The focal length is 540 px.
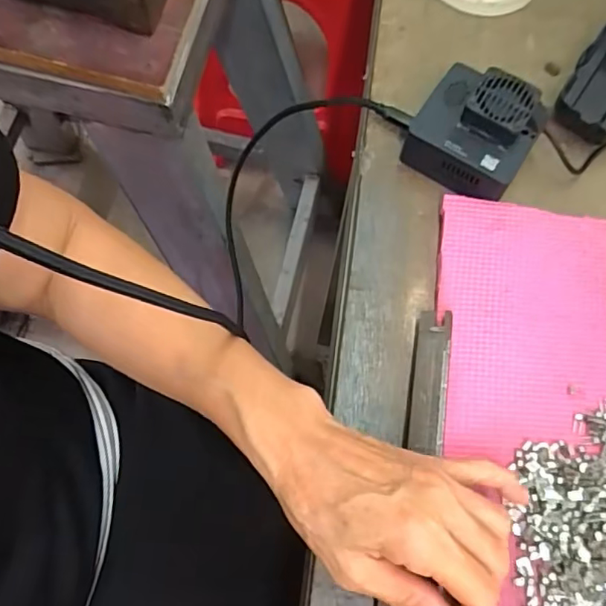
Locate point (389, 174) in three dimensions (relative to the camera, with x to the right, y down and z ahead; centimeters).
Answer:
(6.2, -9.0, 40.0)

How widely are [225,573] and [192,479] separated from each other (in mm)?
101

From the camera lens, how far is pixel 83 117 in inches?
20.57

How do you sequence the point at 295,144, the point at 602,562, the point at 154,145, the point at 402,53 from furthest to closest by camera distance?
1. the point at 295,144
2. the point at 154,145
3. the point at 402,53
4. the point at 602,562

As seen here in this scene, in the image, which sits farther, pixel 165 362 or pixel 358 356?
pixel 358 356

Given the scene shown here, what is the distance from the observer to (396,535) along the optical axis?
23.5 cm

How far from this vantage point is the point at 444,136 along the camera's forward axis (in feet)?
1.228

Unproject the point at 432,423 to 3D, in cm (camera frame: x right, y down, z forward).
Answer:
(7.6, 7.2, 31.2)

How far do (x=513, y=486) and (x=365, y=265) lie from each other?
16.5 centimetres

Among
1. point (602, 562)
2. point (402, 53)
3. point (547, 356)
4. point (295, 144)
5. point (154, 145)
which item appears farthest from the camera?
point (295, 144)

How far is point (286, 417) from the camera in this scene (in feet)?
0.908

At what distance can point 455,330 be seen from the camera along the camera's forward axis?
345mm

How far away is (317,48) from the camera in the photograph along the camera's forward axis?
3.950 feet

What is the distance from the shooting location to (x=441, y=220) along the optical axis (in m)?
0.377

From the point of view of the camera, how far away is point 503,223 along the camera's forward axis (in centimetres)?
37.1

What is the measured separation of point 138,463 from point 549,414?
1.350ft

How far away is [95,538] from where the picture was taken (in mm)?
400

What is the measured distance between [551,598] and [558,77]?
0.376m

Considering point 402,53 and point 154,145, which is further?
point 154,145

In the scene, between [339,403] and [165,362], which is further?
[339,403]

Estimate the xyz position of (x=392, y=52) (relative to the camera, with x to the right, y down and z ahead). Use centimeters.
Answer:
(6.8, -18.8, 43.4)

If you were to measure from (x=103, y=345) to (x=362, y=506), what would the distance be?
0.184 metres

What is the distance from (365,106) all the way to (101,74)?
22.0 cm
